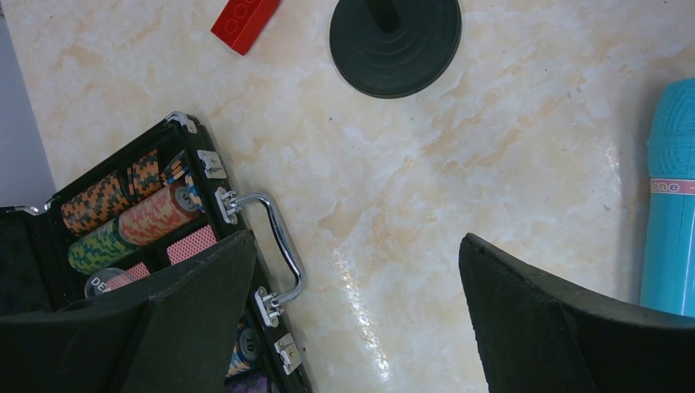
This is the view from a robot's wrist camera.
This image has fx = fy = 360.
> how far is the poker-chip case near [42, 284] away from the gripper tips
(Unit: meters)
roughly 0.396 m
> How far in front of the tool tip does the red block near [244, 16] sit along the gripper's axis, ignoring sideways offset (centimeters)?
roughly 25.0 cm
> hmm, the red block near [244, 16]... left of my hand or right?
left
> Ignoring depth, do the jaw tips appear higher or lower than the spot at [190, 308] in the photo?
higher
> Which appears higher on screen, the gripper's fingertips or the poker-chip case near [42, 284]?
the gripper's fingertips
